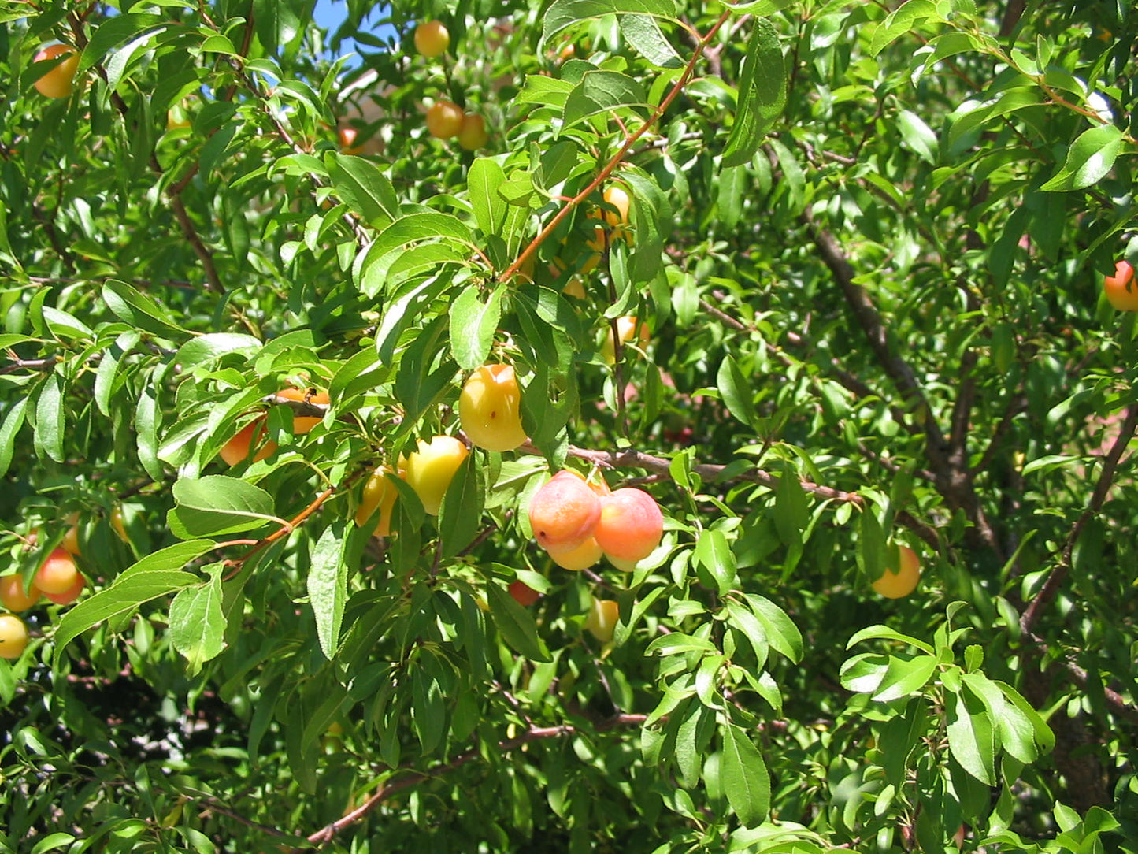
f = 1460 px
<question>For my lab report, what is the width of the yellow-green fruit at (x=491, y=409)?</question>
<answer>Side to side, the width of the yellow-green fruit at (x=491, y=409) is about 3.1 cm.</answer>
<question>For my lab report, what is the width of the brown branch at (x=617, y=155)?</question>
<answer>Side to side, the width of the brown branch at (x=617, y=155) is about 0.5 cm.</answer>
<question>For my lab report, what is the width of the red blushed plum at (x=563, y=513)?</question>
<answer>Side to side, the width of the red blushed plum at (x=563, y=513) is about 3.7 cm.</answer>
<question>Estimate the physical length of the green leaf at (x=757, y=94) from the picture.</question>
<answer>Along its longest axis, the green leaf at (x=757, y=94) measures 6.5 cm.</answer>
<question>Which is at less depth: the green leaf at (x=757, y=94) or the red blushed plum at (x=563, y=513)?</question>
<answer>The nearer to the camera, of the green leaf at (x=757, y=94) and the red blushed plum at (x=563, y=513), is the green leaf.</answer>
